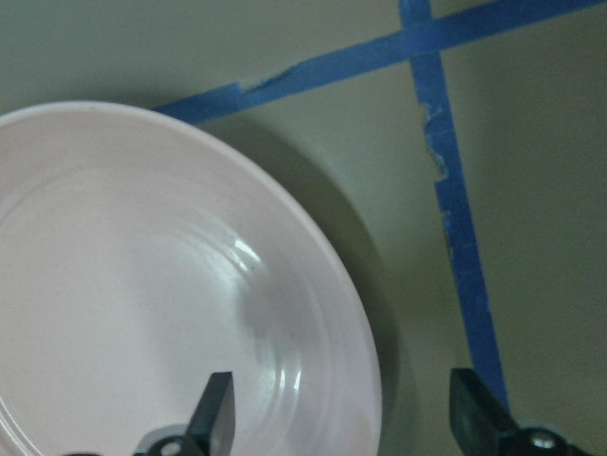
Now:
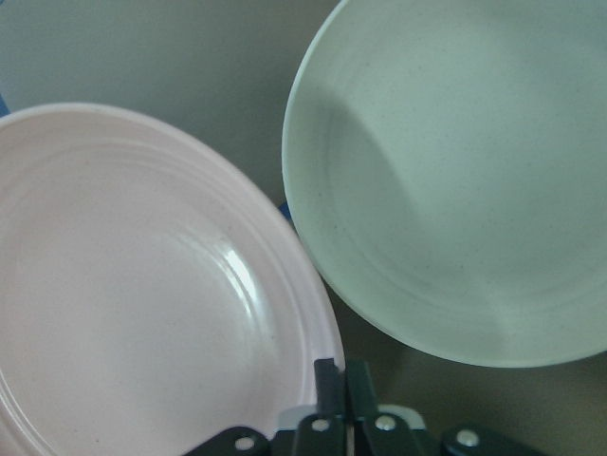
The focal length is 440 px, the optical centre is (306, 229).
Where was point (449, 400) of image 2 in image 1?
out of view
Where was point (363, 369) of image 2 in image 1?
on the gripper
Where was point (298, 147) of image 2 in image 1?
out of view
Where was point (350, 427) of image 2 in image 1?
on the gripper
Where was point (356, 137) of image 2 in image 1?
out of view
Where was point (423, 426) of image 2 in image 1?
on the gripper
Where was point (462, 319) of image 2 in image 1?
out of view
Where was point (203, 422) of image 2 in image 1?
out of view
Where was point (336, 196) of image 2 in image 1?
out of view
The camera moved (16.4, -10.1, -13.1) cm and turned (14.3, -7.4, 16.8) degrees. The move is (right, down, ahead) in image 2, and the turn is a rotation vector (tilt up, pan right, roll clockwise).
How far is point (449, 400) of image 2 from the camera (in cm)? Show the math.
Match in image 1: out of view, so can't triangulate
Estimated depth ~ 22.8 cm
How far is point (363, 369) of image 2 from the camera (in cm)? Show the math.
Match in image 1: it moves with the camera, so can't triangulate
Estimated depth ~ 14.9 cm
